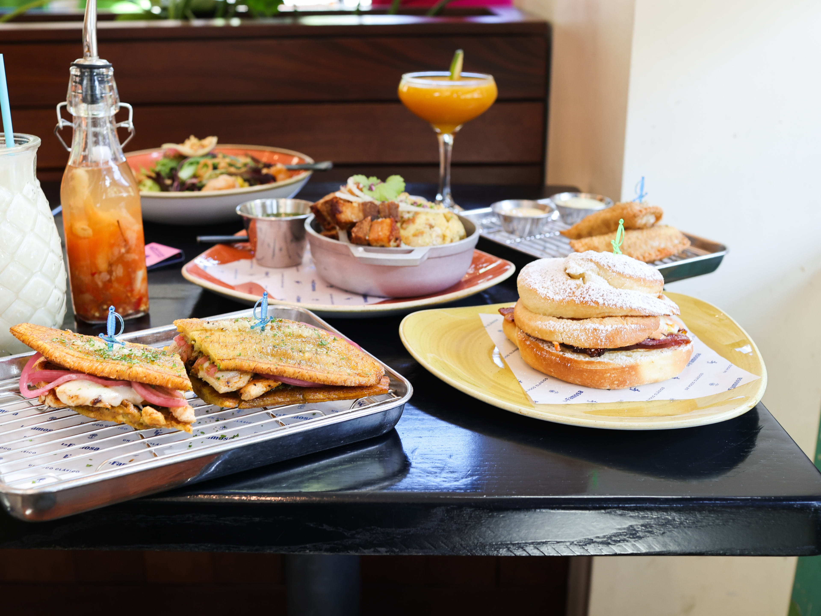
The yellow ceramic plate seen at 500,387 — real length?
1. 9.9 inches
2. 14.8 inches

1. 9.9 inches

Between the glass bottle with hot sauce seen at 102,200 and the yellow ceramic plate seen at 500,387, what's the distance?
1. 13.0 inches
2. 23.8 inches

1. 13.0 inches

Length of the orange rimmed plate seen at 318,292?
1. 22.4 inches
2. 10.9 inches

2. 10.9 inches

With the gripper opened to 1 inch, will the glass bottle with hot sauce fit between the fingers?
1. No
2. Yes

1. No

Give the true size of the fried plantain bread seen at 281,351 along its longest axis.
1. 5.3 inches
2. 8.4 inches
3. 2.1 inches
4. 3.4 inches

1. 5.3 inches

